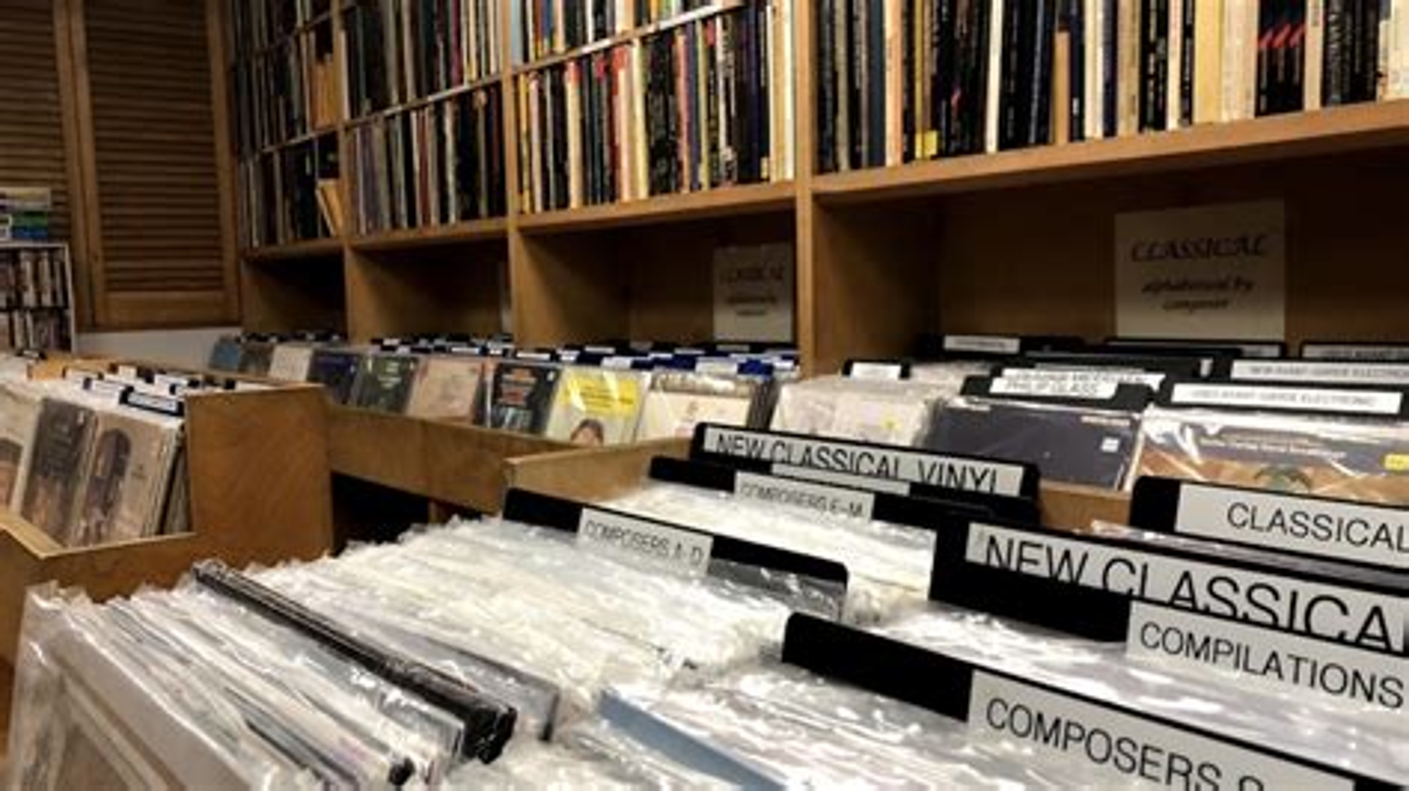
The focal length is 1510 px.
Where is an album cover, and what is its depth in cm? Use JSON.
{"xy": [1041, 438], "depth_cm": 204.3}
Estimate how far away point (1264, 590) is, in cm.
135.6
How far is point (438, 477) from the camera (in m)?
3.04
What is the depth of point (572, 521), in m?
1.75
